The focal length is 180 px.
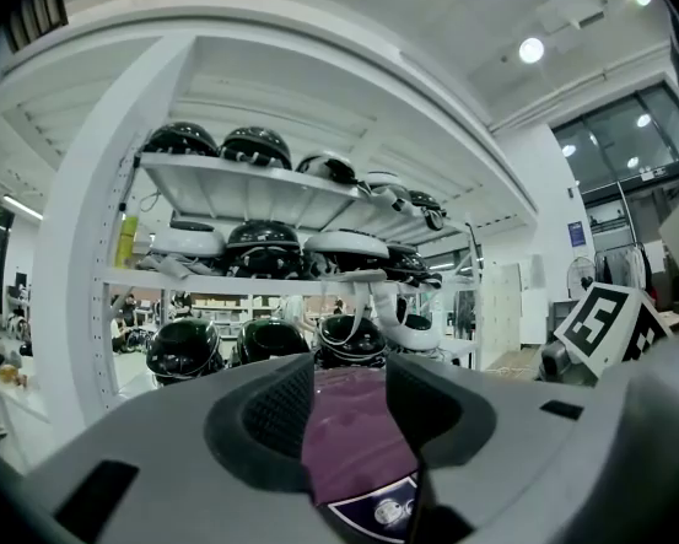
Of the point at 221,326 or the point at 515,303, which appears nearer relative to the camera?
the point at 515,303

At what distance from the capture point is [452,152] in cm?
134.4

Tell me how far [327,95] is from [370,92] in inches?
10.94

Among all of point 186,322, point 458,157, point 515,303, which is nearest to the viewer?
point 186,322

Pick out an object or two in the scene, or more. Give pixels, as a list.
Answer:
- maroon lid (351, 437)

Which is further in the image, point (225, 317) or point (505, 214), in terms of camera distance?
point (225, 317)

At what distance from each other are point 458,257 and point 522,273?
6.819 feet

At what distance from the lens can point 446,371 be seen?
73mm

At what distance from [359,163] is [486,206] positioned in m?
2.761

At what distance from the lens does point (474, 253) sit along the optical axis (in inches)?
46.03

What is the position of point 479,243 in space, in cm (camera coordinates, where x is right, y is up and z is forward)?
(342.0, 66.9, 382.2)

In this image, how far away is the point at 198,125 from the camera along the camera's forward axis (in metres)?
0.536

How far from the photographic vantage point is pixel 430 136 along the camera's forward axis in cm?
120.9

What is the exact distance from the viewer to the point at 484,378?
58mm

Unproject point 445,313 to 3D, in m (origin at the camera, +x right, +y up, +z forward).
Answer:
(2.710, -1.105, 4.327)

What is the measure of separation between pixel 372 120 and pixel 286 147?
1.189 m

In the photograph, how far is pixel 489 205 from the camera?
105.00 inches

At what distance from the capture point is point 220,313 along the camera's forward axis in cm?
448.8
